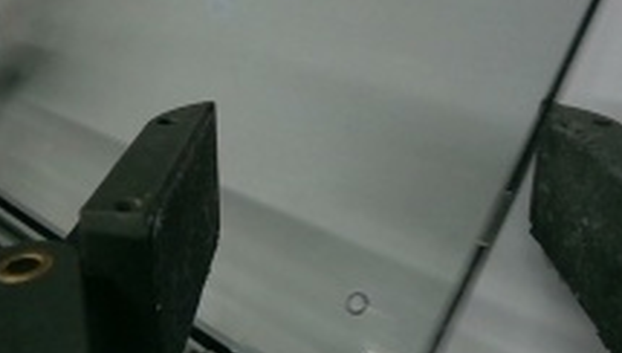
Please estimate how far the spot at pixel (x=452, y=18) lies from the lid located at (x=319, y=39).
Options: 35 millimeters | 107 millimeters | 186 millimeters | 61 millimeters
35 millimeters
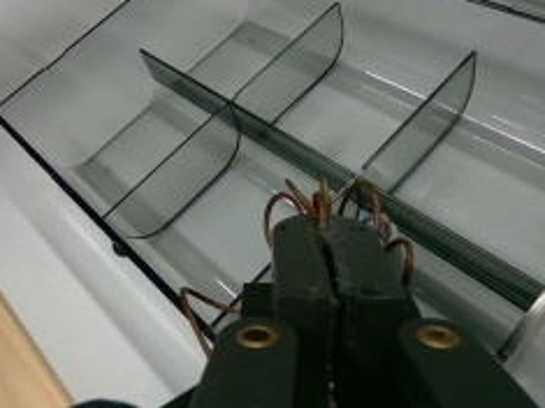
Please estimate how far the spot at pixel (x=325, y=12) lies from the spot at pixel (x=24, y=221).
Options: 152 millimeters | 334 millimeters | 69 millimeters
152 millimeters
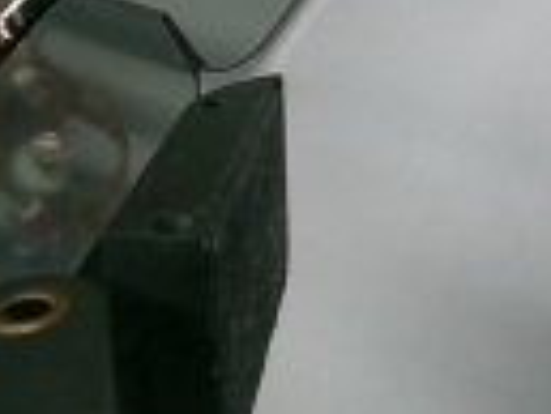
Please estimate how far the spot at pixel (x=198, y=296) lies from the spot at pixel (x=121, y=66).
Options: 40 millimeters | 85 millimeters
85 millimeters
